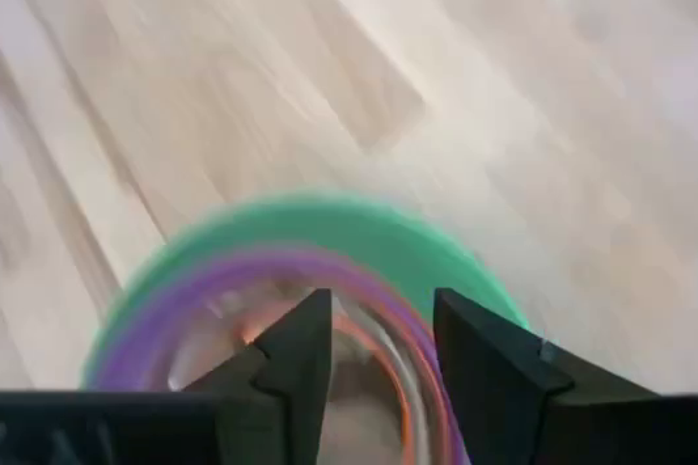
The gripper's remaining advance to be level with the mint green plate seen at (351,223) is 4.5 inches.
In the left-right direction, the purple plate seen at (246,277) is displaced from the claw by 2.4 inches left.
The forward distance from the fingertips along the approach axis to the purple plate seen at (246,277) is 4.5 inches.
